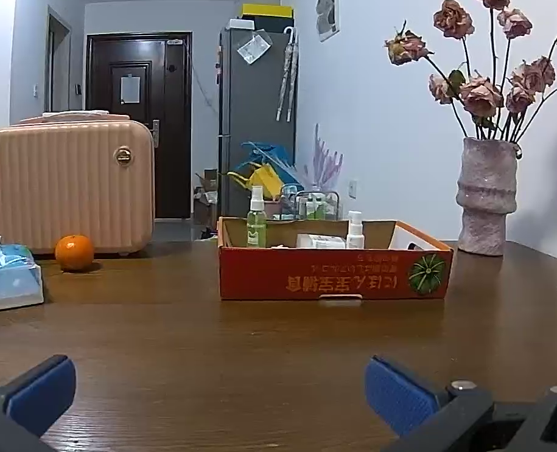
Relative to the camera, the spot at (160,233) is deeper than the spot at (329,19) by 1.8 metres.
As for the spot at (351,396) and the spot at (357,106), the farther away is the spot at (357,106).
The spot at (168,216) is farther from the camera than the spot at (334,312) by 4.5 metres.
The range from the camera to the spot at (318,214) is 2.3 metres.
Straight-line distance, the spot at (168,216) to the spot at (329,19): 3.2 metres.
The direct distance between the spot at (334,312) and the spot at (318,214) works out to 1.8 metres.
